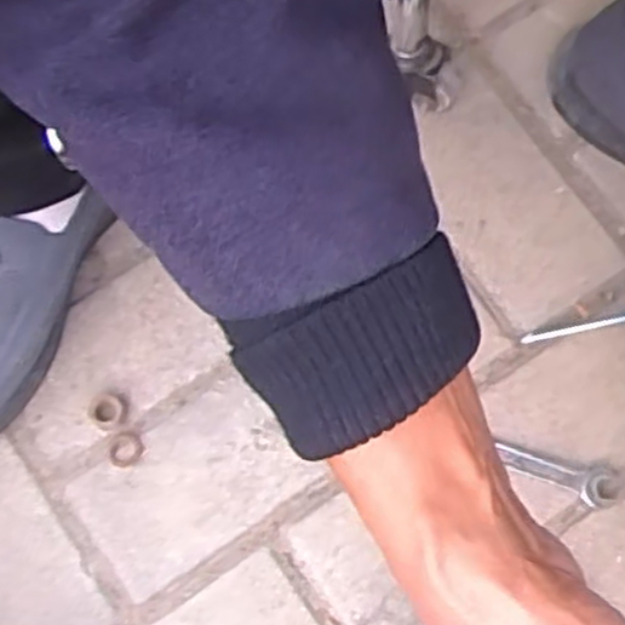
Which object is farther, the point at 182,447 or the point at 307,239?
the point at 182,447

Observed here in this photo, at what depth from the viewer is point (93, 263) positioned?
59.3cm

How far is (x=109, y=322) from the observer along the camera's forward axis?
584mm

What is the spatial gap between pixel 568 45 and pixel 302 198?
420 mm

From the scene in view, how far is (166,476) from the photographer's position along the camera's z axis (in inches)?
21.98

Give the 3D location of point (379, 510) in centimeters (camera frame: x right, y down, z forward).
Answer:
(1.9, 5.7, 25.7)

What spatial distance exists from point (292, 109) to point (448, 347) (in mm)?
81

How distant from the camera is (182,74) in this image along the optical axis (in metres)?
0.24

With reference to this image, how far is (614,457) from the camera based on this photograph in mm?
557

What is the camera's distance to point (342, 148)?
24.9 cm

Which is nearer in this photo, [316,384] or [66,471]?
[316,384]

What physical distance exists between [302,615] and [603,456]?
213 millimetres

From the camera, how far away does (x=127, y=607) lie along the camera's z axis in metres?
0.54

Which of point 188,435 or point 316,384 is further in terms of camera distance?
point 188,435

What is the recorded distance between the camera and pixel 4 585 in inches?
21.54

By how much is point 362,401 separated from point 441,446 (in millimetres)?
30

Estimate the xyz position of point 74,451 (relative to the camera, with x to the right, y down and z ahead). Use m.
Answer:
(-0.148, 0.087, 0.564)

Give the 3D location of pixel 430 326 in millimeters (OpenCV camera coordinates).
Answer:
(34, 4, 259)

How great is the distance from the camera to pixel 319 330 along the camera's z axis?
247 mm

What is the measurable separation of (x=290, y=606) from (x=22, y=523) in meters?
0.17

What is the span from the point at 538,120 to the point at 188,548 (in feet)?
1.21
